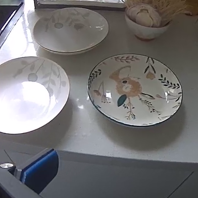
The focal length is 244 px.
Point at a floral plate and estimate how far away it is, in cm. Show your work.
Position in the image: (134, 89)
Endpoints: (87, 80), (182, 101)
Apparent size = √((182 − 87)² + (101 − 80)²) = 97 px
Physical size ≈ 18.9 cm
Depth = focal length × physical size / apparent size = 244 × 18.9 / 97 = 47.5 cm
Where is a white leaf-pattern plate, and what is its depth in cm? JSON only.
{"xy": [23, 94], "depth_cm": 45.5}
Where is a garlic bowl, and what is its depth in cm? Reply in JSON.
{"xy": [146, 22], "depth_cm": 54.2}
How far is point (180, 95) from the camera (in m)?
0.47
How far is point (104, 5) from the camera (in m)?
0.67
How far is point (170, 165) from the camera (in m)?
0.42
